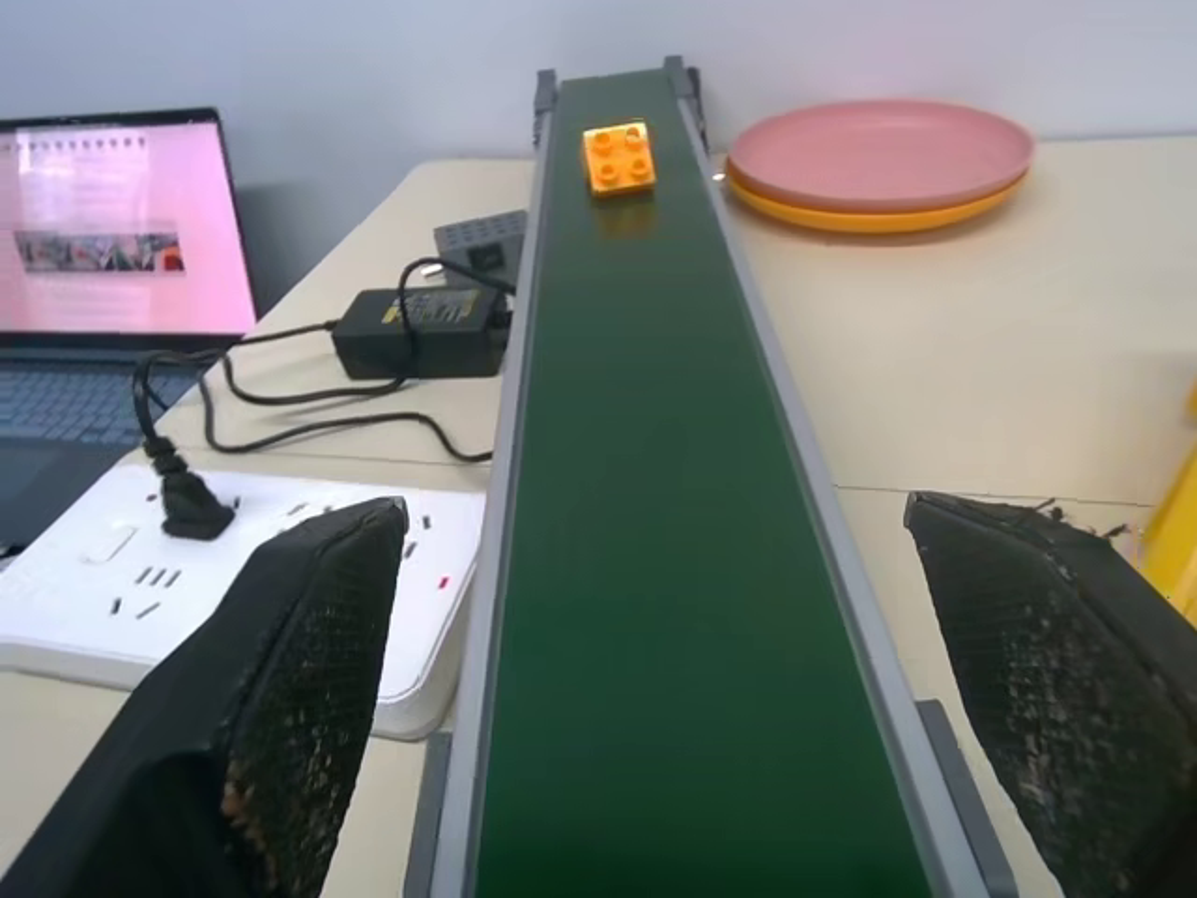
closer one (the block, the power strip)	The power strip.
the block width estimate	35 millimetres.
